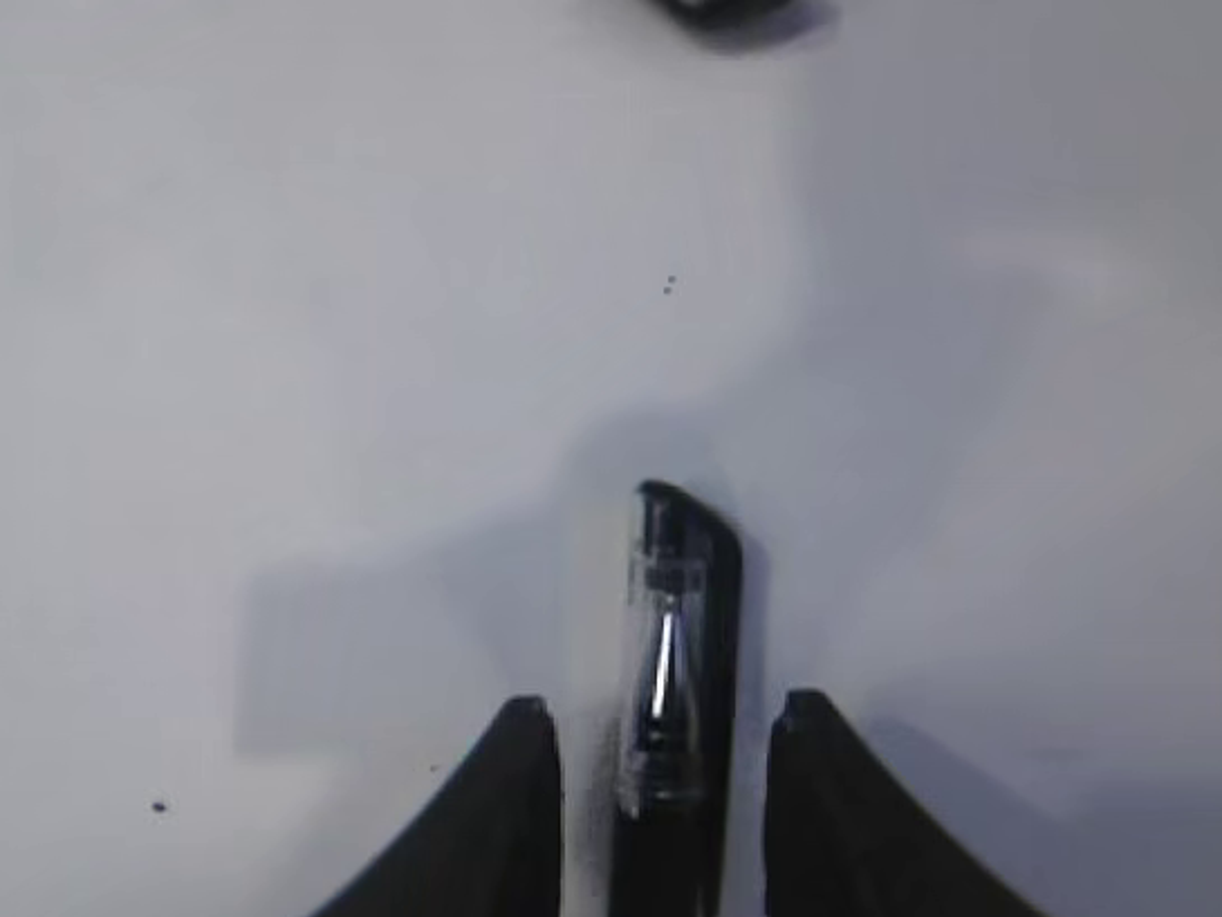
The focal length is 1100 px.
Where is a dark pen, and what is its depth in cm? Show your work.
Position in the image: (687, 561)
Opposite edges: (618, 777), (727, 784)
Apparent size = √((727 - 618)² + (784 - 777)²) = 109 px
Real size ≈ 1.3 cm
Depth = focal length · real size / apparent size = 1100 · 1.3 / 109 = 13.1 cm
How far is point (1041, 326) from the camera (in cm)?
13.3
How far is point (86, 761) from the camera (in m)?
0.135
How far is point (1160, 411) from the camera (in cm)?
13.3
